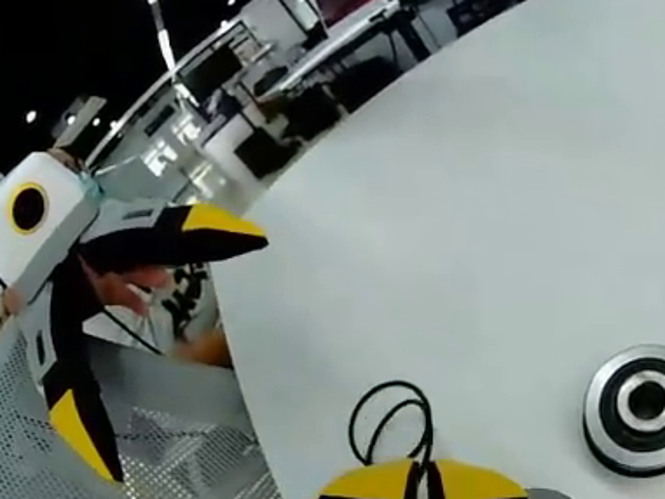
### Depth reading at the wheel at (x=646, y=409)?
Roughly 2.7 inches

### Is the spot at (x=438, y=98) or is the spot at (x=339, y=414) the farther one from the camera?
The spot at (x=438, y=98)

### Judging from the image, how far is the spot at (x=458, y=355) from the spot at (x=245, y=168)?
Roughly 145.1 inches

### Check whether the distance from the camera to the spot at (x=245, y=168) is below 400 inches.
Yes

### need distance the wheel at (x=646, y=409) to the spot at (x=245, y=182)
Roughly 149.2 inches

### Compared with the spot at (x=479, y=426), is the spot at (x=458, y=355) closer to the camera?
No

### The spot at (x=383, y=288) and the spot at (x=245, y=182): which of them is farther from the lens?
The spot at (x=245, y=182)

